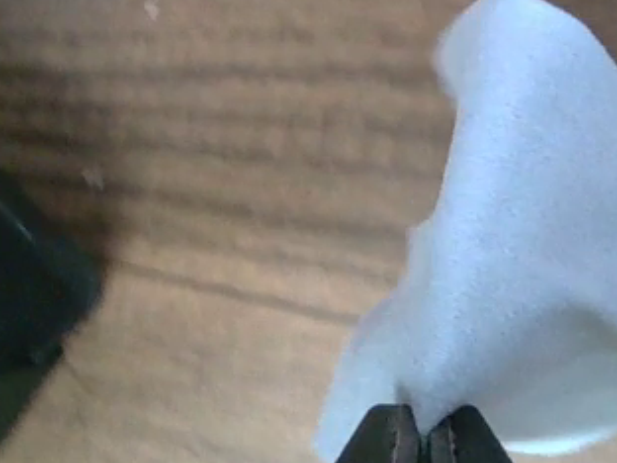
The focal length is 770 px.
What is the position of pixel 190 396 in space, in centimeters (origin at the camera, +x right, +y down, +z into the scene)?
(-2.9, 4.2, 20.6)

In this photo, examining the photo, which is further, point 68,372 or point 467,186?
point 68,372

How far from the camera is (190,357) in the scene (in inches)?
8.09

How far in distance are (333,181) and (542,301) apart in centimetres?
10.4

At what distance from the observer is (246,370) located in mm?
199

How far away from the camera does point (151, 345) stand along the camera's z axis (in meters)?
0.210

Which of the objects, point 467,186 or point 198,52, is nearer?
point 467,186

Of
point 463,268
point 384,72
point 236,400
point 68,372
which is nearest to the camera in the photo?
point 463,268

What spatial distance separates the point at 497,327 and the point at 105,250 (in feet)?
0.491

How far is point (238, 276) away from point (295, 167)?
1.23 inches

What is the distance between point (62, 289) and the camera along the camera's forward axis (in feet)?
0.705

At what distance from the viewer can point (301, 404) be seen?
0.634 ft

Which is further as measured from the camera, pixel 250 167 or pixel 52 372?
pixel 52 372

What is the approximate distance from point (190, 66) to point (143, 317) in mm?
67

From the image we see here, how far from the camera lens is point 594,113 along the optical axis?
0.090 metres

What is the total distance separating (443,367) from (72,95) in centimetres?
16.4

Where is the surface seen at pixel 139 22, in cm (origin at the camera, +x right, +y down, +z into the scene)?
(-4.4, -5.6, 20.8)

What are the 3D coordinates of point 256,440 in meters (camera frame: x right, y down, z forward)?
(-0.012, 0.051, 0.199)

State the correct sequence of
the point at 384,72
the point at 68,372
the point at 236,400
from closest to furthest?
the point at 384,72 → the point at 236,400 → the point at 68,372

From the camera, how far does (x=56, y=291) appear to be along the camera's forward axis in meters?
0.218

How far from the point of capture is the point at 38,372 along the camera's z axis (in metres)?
0.219

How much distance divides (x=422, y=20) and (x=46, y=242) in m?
0.109

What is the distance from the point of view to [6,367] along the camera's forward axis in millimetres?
208
